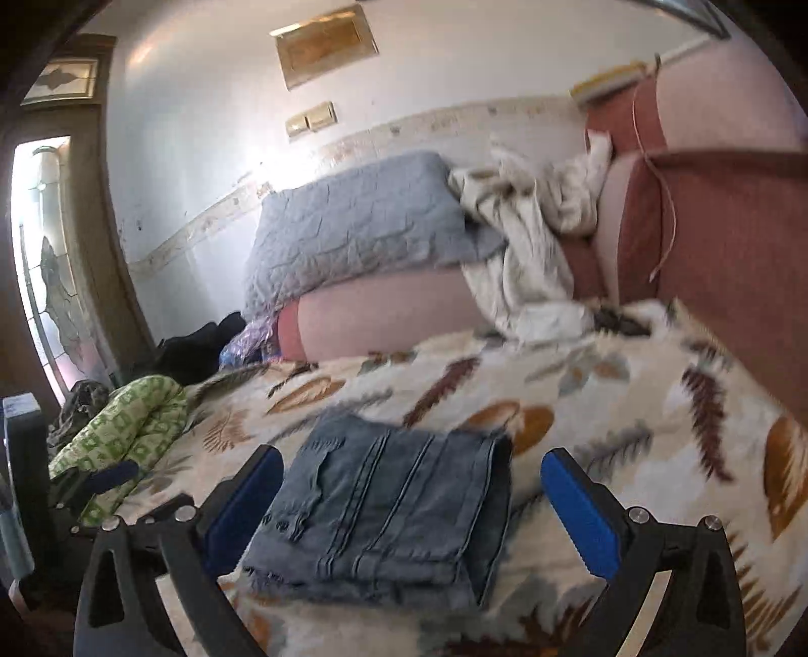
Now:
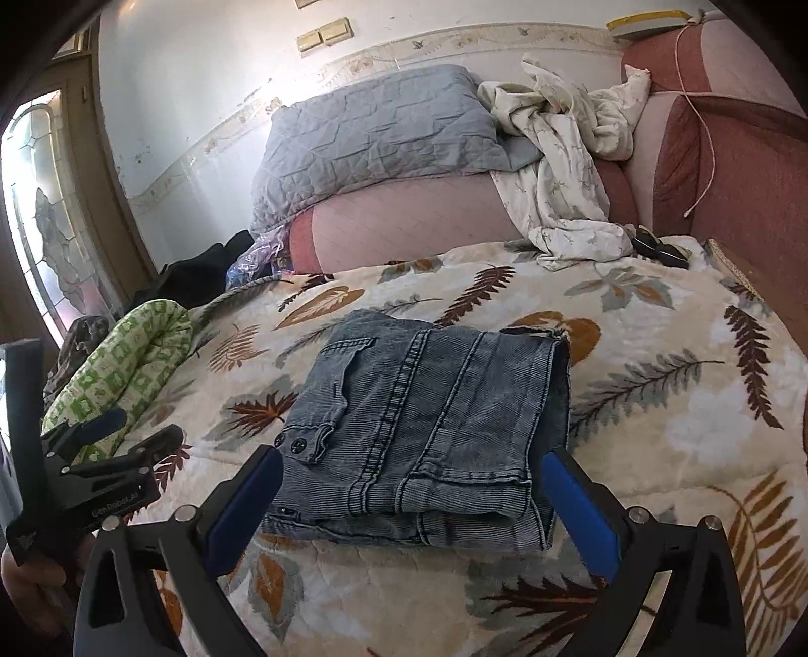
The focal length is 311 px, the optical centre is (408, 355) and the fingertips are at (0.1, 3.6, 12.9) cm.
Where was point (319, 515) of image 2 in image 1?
[298, 579]
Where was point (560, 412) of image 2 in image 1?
[502, 500]
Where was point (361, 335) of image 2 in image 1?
[334, 436]
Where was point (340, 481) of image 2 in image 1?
[313, 555]
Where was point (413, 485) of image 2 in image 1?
[366, 560]
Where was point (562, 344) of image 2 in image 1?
[503, 441]
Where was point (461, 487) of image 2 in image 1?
[403, 562]
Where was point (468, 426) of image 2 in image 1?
[416, 513]
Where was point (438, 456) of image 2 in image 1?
[390, 537]
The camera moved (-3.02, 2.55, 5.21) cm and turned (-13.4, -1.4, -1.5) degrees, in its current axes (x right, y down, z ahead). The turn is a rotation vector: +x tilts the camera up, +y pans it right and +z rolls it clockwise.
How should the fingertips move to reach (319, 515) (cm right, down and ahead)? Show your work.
Same point in image 1: (298, 579)
Lens distortion: too large to triangulate
Depth by eye ≈ 16.4 cm
Right of the camera ≈ -5.4 cm
Down from the camera ≈ 9.6 cm
Offset = (right, down, depth) − fingertips = (-5.4, 9.6, 16.4) − (0.1, 3.6, 12.9) = (-5.5, 6.0, 3.5) cm
Is that point where the fingertips would close? no
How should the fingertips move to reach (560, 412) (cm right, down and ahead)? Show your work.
Same point in image 1: (502, 500)
Lens distortion: too large to triangulate
Depth by eye ≈ 21.7 cm
Right of the camera ≈ 11.7 cm
Down from the camera ≈ 4.4 cm
Offset = (right, down, depth) − fingertips = (11.7, 4.4, 21.7) − (0.1, 3.6, 12.9) = (11.6, 0.8, 8.8) cm
Is that point where the fingertips would close? no
